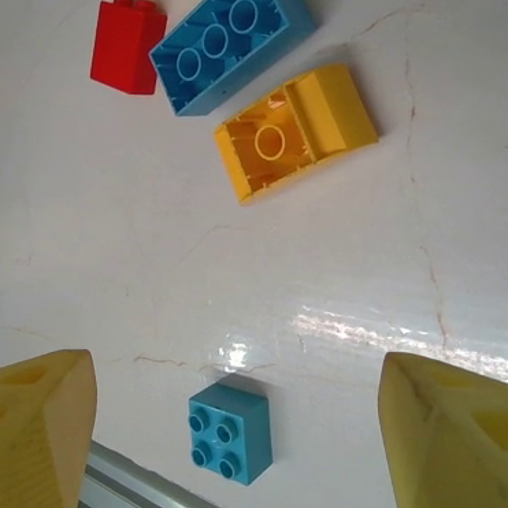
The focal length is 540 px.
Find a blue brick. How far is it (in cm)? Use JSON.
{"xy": [255, 17], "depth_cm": 20.6}
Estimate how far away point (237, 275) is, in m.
0.242
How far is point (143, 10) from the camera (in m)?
0.244
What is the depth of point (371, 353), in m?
0.205
